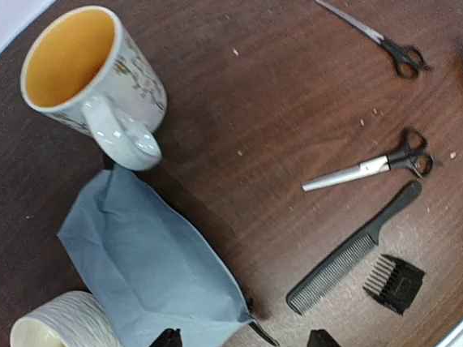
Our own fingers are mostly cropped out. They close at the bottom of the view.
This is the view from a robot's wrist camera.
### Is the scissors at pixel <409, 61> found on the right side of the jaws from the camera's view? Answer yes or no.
yes

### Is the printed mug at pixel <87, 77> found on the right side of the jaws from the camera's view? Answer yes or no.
no

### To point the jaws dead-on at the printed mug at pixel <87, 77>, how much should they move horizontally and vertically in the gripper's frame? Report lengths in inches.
5.9 inches left, 4.2 inches up

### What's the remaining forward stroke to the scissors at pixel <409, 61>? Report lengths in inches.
9.4 inches

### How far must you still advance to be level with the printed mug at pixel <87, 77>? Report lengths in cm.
17.9 centimetres

